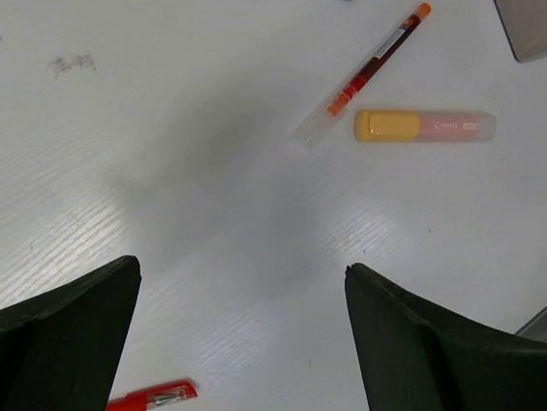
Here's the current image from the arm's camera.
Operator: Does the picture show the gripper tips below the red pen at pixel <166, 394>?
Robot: No.
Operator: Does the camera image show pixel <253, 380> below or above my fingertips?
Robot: In the camera image, pixel <253, 380> is below the fingertips.
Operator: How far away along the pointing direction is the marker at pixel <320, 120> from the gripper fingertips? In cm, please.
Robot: That'd be 15.6 cm.
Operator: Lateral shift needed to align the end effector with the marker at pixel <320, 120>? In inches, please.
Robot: Probably 2.1 in right.
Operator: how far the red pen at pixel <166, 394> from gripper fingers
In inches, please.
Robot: The gap is 7.0 in.
